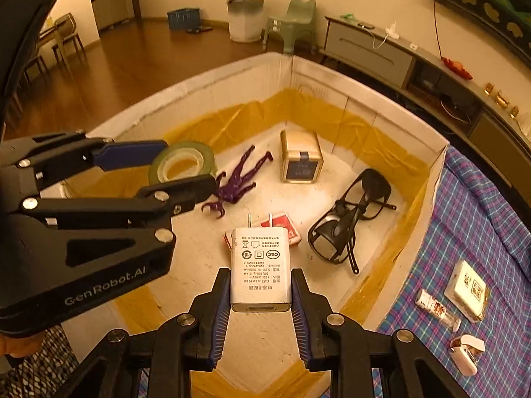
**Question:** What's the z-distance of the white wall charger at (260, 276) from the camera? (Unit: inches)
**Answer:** Looks like 4.3 in.

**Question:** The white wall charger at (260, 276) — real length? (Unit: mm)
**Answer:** 43 mm.

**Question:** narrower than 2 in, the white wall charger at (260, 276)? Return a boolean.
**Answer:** true

